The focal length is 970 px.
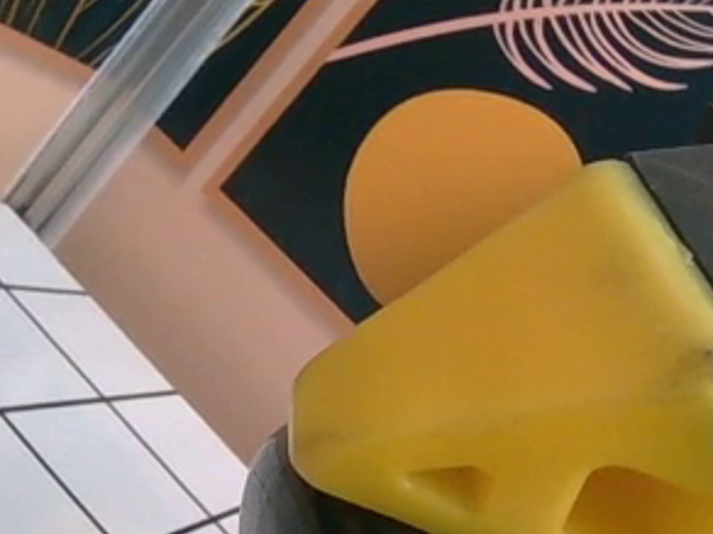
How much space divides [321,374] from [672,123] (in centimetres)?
63.2

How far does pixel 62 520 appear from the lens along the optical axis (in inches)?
17.85

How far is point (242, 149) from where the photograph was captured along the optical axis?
765mm

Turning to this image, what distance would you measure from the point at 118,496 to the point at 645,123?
427 millimetres

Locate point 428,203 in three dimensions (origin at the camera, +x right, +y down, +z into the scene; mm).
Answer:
(53, -45, 717)

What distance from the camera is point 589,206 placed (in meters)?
0.086

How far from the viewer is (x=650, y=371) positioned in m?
0.068

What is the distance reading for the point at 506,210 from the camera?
0.699 m

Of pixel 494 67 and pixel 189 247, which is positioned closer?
pixel 494 67

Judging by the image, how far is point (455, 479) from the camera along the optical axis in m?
0.077

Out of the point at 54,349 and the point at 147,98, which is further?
the point at 147,98

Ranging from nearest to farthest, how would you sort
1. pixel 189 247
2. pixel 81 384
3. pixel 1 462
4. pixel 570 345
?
1. pixel 570 345
2. pixel 1 462
3. pixel 81 384
4. pixel 189 247

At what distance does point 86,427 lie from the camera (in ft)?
1.786

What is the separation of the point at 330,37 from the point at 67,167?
23.0 centimetres

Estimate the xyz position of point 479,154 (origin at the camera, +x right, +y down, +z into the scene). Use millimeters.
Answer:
(89, -79, 709)

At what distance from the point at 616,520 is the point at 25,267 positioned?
0.637m

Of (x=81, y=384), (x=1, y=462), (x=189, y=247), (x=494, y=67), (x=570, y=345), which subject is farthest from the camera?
(x=189, y=247)

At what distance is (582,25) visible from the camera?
27.29 inches

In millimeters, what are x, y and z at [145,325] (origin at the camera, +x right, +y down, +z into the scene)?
(-167, 48, 773)

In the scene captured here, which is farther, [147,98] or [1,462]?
[147,98]

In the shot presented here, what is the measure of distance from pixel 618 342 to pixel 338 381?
0.025 meters

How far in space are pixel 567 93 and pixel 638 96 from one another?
0.049m

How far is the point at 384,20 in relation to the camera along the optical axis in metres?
0.738
